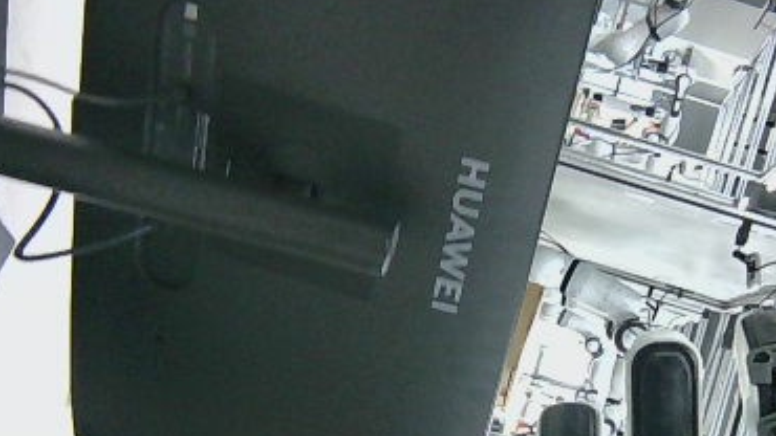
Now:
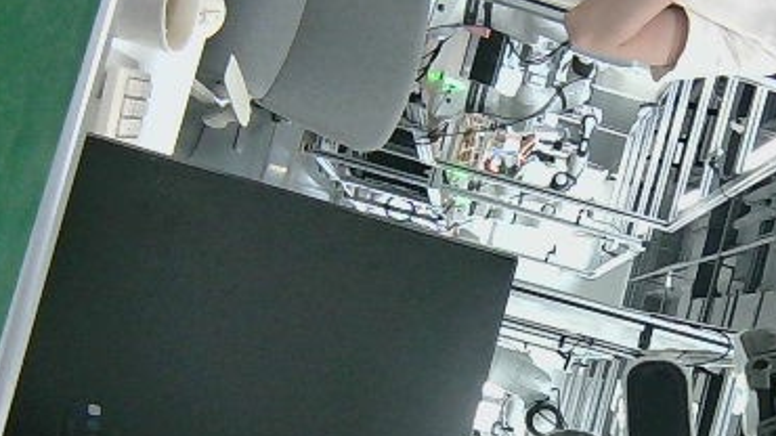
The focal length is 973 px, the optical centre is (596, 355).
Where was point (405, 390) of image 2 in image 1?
out of view
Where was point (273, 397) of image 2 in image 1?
out of view
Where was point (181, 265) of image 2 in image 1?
out of view
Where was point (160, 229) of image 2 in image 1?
out of view
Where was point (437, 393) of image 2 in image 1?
out of view
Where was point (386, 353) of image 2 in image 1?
out of view
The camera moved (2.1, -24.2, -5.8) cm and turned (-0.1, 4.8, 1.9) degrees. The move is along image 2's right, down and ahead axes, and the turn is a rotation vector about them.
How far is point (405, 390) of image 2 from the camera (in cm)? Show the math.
Match in image 1: out of view, so can't triangulate
Depth ~ 62.8 cm
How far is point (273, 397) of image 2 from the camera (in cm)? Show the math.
Match in image 1: out of view, so can't triangulate
Depth ~ 63.0 cm
